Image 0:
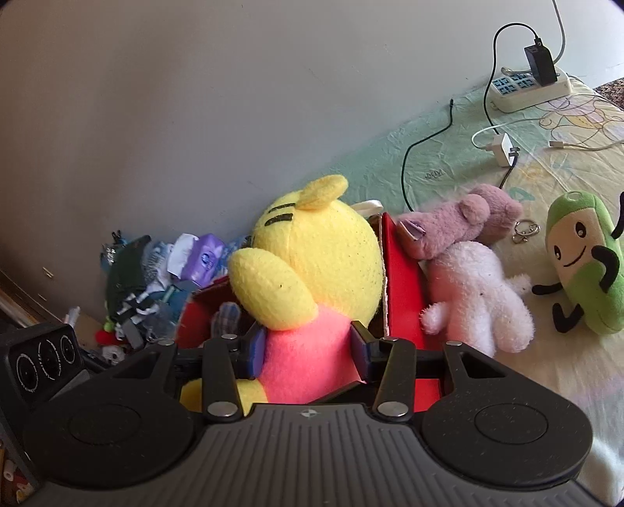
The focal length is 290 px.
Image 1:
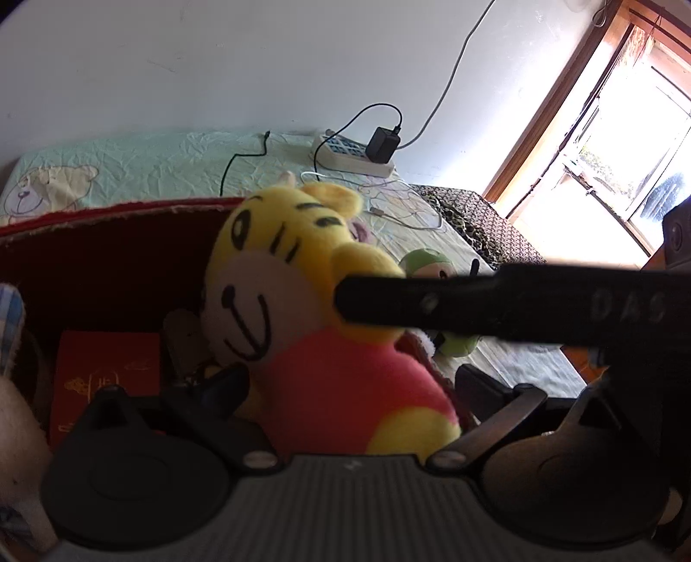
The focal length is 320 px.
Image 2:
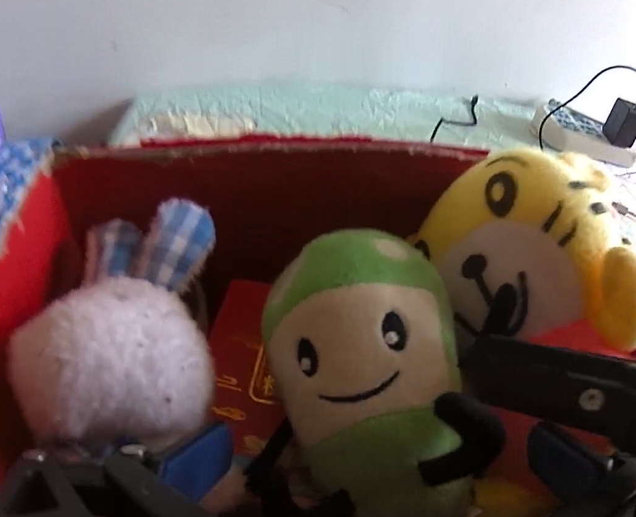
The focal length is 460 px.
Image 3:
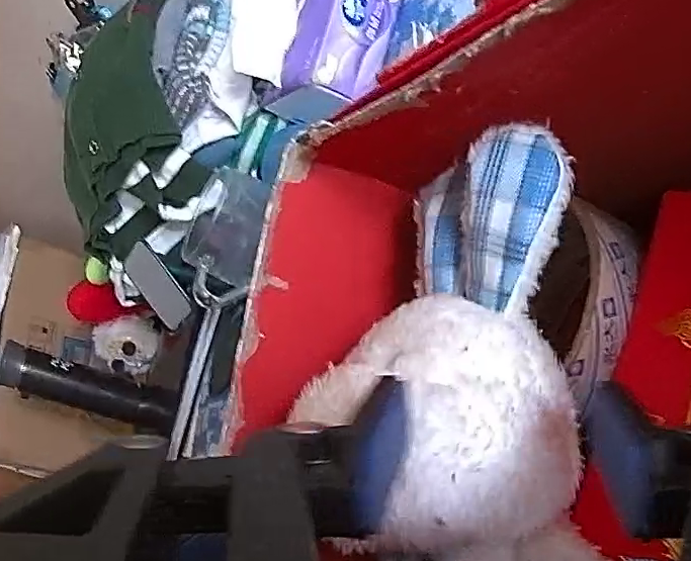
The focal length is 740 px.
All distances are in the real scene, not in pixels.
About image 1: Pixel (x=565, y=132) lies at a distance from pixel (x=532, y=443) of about 1.79 m.
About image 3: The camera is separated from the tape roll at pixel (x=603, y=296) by 0.20 m.
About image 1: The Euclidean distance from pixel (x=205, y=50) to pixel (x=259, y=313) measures 0.50 m.
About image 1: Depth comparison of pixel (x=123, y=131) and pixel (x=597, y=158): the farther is pixel (x=597, y=158).
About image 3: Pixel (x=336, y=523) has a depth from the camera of 0.10 m.
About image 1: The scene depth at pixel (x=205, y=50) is 0.37 m.
